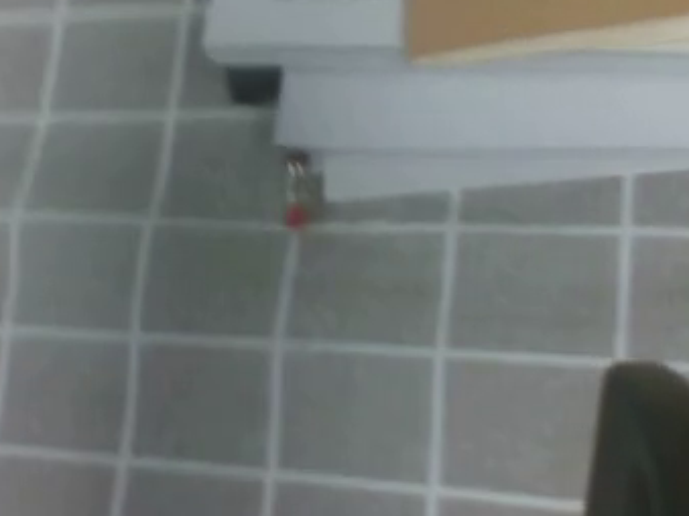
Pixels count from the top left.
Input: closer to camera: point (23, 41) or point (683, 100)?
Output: point (683, 100)
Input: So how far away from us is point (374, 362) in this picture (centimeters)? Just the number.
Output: 35.8
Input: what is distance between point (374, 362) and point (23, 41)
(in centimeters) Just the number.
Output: 17.2
